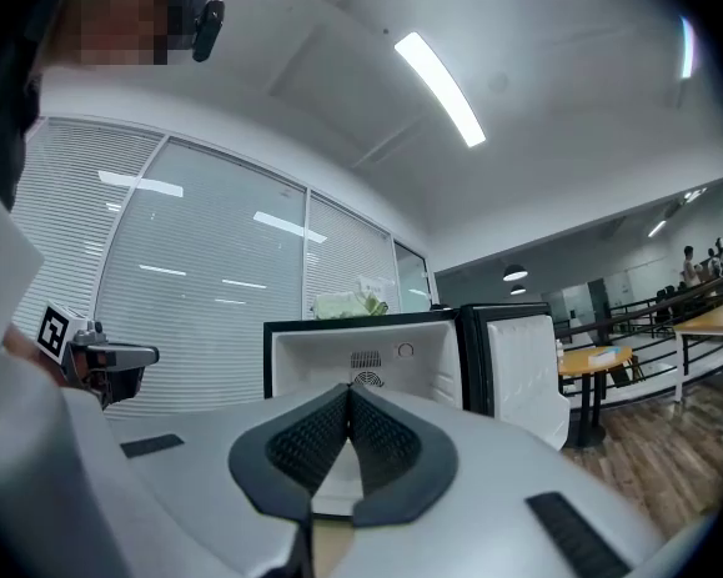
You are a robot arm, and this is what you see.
Relative to the camera, the surface at (388, 155) sits at a depth of 2.30 metres.
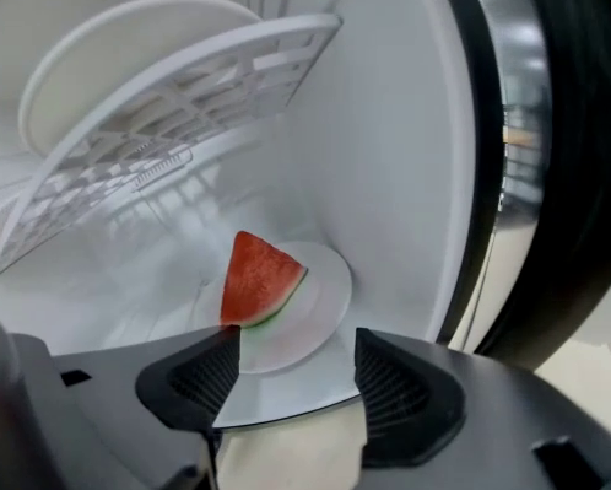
Relative to the camera, the surface at (307, 200) sits at a depth of 0.23 metres.
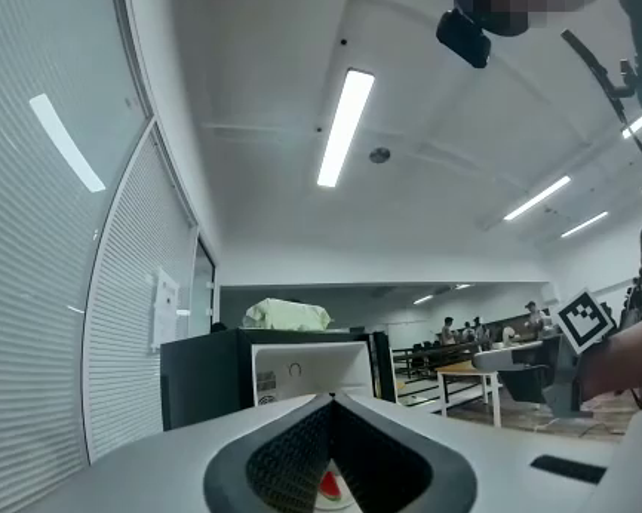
Relative to the camera, the surface at (404, 371) sits at a depth of 3.58 metres.
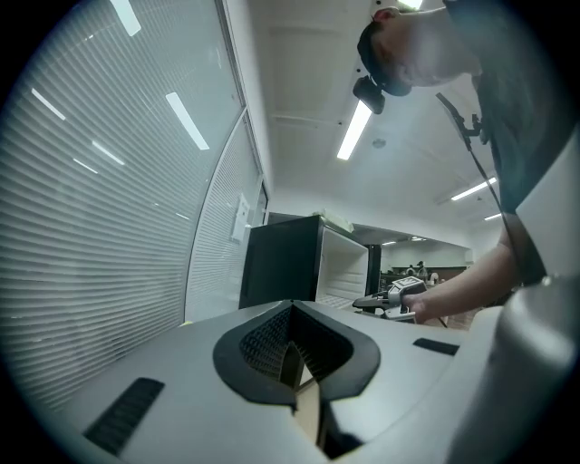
Relative to the camera, the surface at (301, 168) sits at a depth of 3.23 metres.
